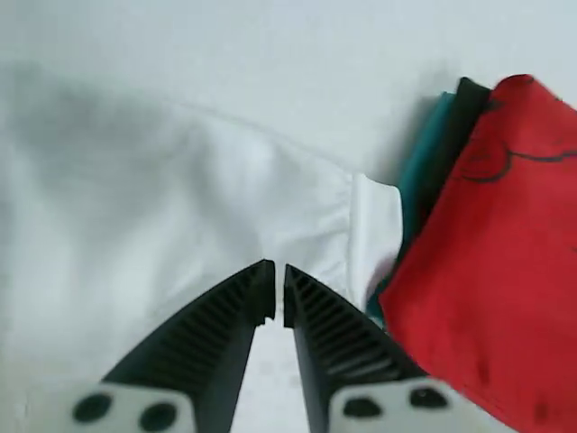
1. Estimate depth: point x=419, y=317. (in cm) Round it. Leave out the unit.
17
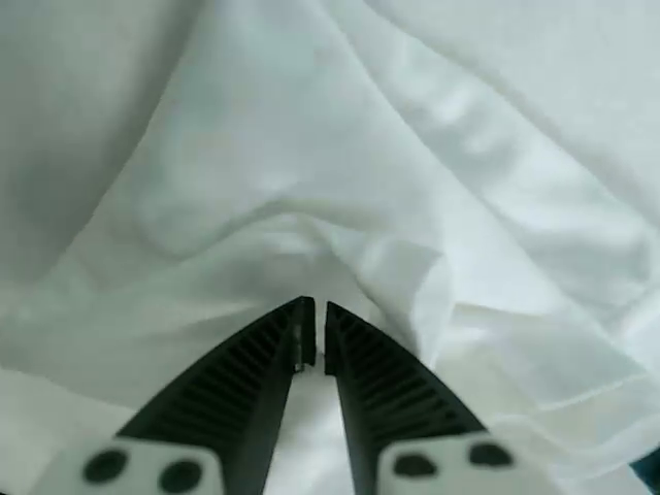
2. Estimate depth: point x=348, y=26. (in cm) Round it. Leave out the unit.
12
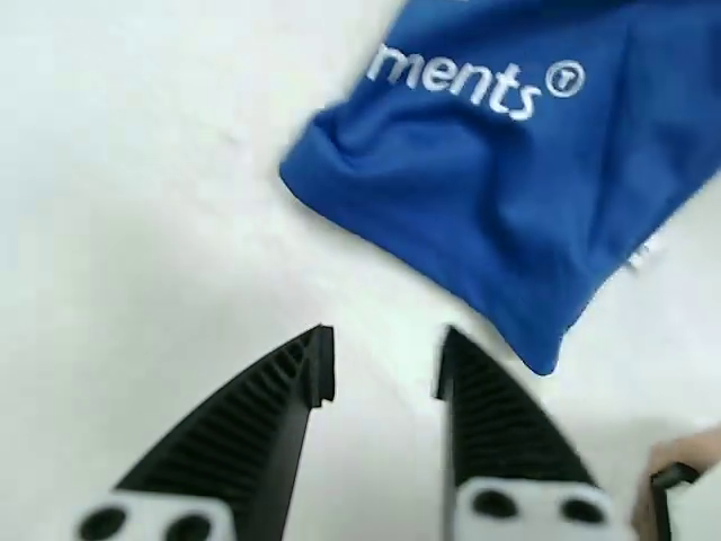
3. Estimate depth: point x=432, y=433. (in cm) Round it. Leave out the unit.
25
